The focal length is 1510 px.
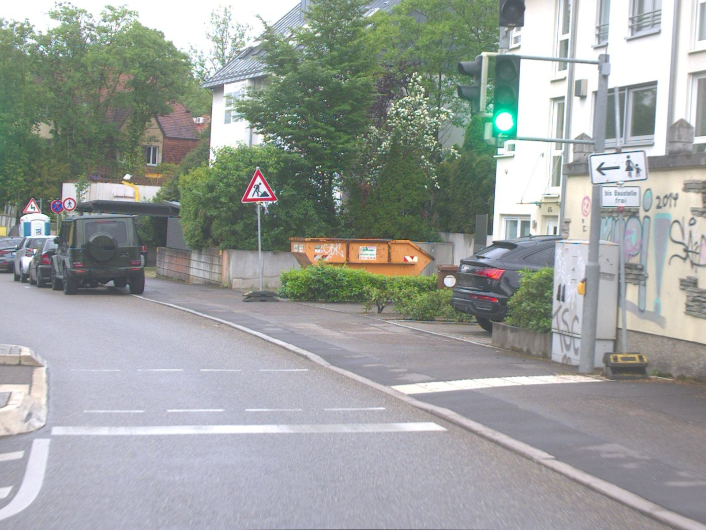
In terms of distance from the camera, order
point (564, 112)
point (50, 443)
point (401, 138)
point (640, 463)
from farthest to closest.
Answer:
1. point (401, 138)
2. point (564, 112)
3. point (50, 443)
4. point (640, 463)

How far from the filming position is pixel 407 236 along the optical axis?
4345 centimetres

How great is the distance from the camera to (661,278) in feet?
52.8

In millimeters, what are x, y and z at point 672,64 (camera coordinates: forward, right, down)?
(31017, 6555, -4088)

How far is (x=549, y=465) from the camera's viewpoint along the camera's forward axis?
404 inches

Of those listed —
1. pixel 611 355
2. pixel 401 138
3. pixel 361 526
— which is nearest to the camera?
pixel 361 526

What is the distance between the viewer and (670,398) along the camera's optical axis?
13806mm

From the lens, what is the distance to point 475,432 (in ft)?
40.1

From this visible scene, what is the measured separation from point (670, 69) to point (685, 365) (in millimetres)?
16734

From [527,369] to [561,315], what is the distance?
2.78 m

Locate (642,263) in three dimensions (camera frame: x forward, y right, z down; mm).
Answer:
(16680, 3192, -22)

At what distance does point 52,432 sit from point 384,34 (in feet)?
132

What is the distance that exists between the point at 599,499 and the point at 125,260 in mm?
29269

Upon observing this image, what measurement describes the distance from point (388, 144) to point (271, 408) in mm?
31011

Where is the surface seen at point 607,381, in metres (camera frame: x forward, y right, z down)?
(15.58, 2.62, 1.19)

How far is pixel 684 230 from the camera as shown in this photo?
51.0 feet

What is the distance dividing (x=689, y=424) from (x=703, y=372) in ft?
9.31

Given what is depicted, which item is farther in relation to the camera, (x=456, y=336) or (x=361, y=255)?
(x=361, y=255)

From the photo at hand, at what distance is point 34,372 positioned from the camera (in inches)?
649

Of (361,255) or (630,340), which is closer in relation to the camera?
(630,340)

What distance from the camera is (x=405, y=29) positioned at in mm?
49695

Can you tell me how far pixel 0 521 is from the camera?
810 centimetres

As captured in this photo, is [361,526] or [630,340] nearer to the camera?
[361,526]
